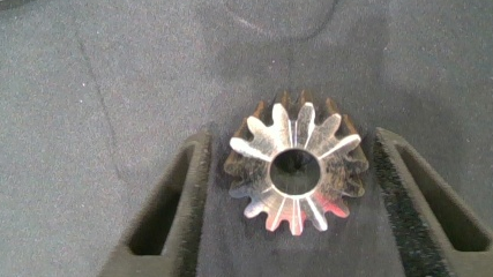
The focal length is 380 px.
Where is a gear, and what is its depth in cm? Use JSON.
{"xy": [296, 164], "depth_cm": 12.3}
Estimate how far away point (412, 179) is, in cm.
9.6
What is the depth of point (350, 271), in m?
0.148
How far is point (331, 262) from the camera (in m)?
0.148
